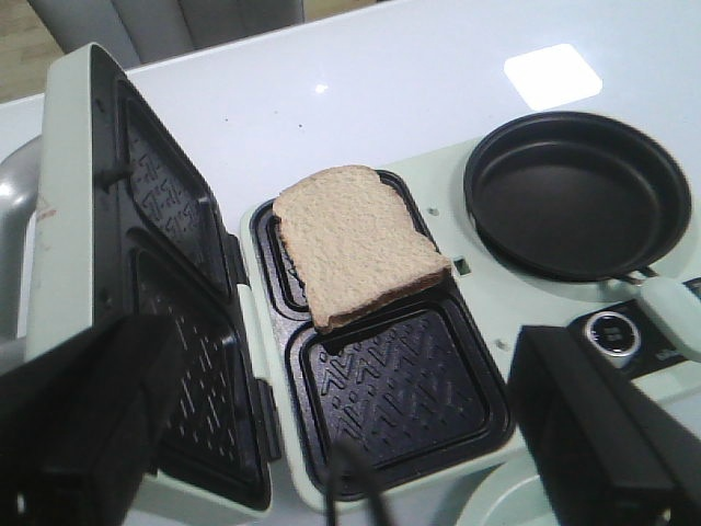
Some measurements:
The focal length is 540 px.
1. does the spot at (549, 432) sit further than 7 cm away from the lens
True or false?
True.
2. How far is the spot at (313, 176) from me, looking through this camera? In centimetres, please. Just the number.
45.0
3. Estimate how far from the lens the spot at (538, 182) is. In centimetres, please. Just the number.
45.3
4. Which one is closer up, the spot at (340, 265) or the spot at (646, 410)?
spot at (646, 410)
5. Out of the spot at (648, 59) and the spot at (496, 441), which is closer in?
spot at (496, 441)
